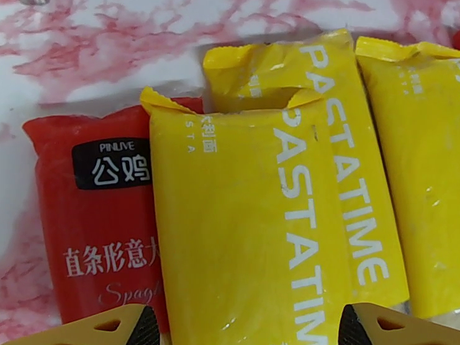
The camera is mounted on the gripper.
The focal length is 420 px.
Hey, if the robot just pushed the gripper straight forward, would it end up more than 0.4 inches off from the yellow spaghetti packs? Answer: yep
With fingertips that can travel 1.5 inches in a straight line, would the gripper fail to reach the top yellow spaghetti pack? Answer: yep
